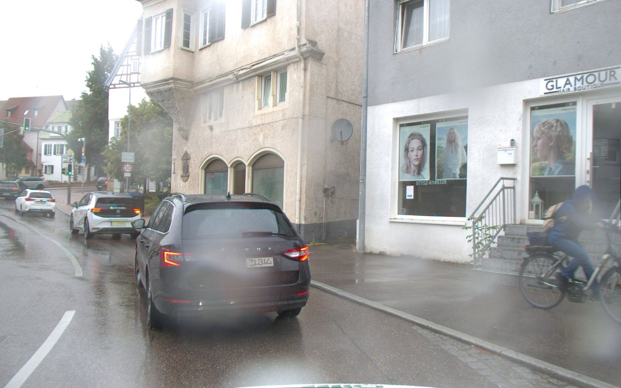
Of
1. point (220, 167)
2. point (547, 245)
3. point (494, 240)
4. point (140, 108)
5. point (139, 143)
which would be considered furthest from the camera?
point (140, 108)

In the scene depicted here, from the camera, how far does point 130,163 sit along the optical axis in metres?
34.9

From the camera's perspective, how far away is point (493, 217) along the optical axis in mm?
10791

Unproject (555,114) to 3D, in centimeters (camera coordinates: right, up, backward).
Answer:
(465, 141, -1013)

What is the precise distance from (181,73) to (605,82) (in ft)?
50.8

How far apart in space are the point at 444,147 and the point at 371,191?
2.25 m

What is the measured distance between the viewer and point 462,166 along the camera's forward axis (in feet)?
38.0

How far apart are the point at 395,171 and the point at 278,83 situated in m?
6.07

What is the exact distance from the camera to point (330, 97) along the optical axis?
1623cm

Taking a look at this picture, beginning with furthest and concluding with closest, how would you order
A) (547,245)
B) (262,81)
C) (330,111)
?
(262,81)
(330,111)
(547,245)

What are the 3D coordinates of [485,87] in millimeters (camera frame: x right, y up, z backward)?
(3582, 2082, -11023)

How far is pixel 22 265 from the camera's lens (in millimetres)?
11019

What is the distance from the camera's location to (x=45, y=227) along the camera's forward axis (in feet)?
96.6

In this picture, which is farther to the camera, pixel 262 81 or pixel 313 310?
pixel 262 81

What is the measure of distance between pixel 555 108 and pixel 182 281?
8.18 metres

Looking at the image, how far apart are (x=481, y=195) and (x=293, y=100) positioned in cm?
719

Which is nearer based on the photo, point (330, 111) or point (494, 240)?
point (494, 240)

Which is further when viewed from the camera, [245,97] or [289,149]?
[245,97]

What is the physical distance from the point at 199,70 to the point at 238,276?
16926mm

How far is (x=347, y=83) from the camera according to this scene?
1684 centimetres

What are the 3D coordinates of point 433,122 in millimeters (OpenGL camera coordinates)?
(2788, 1543, -12369)

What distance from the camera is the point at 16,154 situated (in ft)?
201

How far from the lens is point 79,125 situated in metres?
70.1
